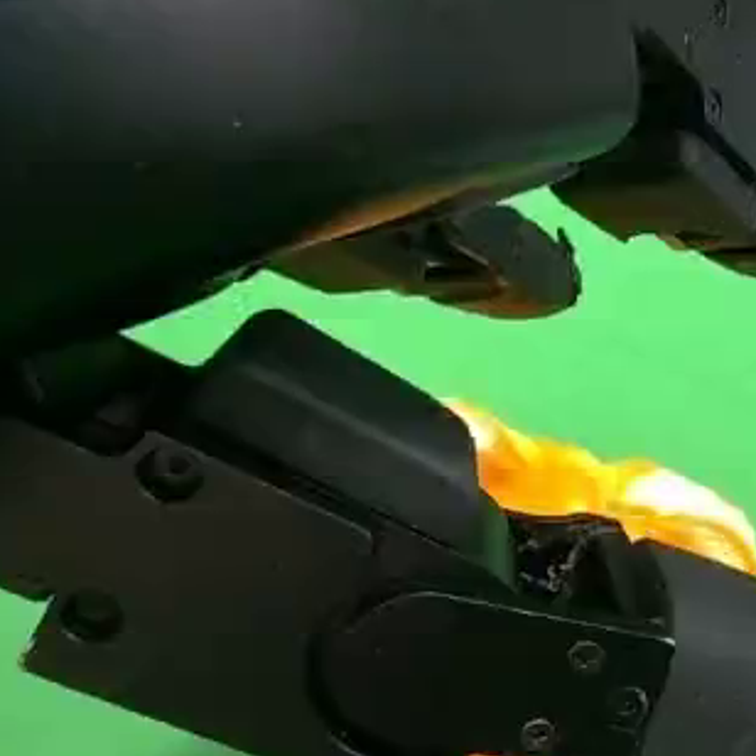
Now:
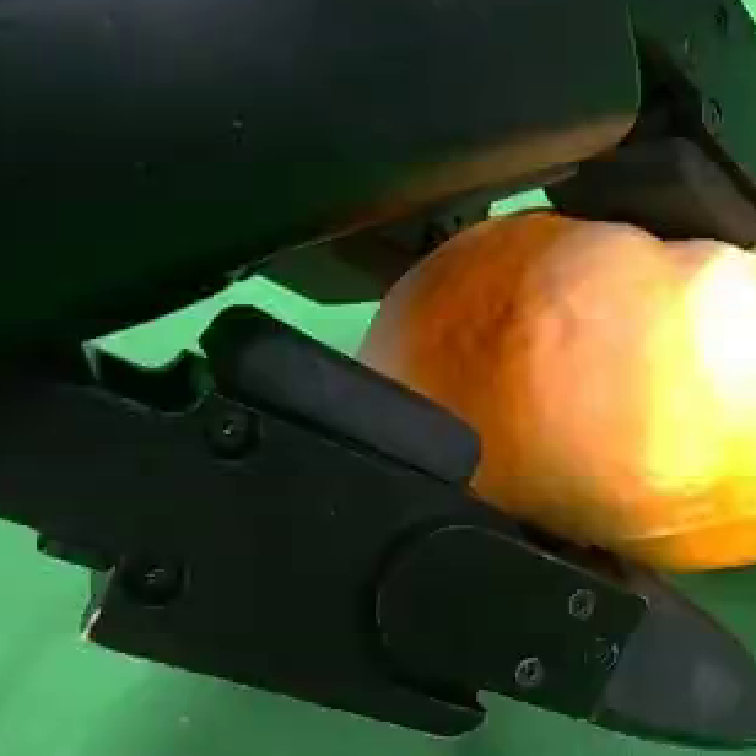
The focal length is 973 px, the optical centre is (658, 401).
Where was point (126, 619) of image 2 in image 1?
on the gripper
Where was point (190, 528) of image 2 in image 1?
on the gripper
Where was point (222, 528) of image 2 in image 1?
on the gripper
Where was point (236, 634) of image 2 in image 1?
on the gripper
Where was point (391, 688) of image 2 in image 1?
on the gripper
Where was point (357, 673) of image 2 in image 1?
on the gripper
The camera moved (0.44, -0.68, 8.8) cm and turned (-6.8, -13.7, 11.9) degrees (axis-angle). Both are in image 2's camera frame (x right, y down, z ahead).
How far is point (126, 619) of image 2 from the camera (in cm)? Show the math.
Same point in image 1: it moves with the camera, so can't triangulate
Estimated depth ≈ 7.8 cm
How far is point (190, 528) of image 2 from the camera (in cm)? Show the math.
Same point in image 1: it moves with the camera, so can't triangulate
Estimated depth ≈ 8.0 cm
